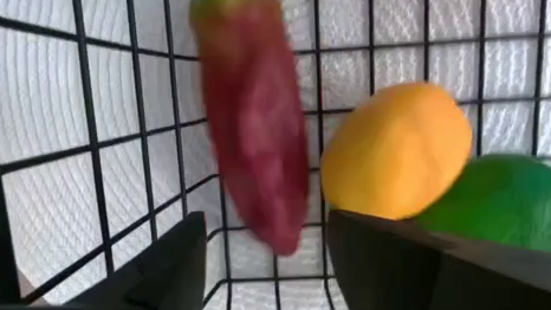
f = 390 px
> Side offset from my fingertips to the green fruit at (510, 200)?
Right 9.9cm.
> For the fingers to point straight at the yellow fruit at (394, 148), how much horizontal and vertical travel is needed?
Right 5.1cm, up 0.9cm.
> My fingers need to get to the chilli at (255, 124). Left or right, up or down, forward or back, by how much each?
Left 0.2cm, up 1.5cm, forward 5.3cm.
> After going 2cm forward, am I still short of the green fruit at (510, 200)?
Yes.
